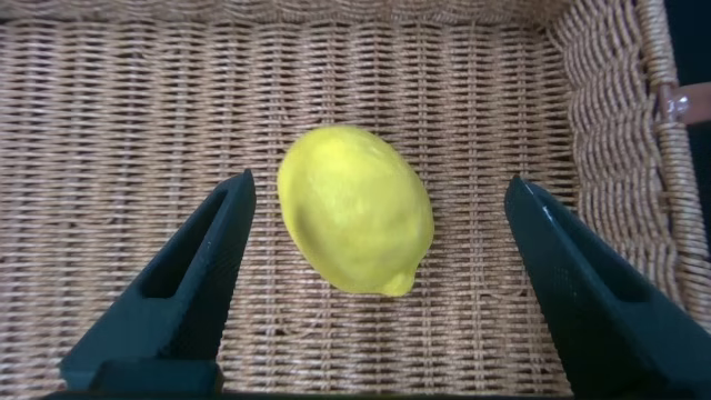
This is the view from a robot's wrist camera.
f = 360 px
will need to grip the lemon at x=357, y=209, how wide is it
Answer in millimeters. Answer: 83
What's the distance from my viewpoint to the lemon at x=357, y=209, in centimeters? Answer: 14.3
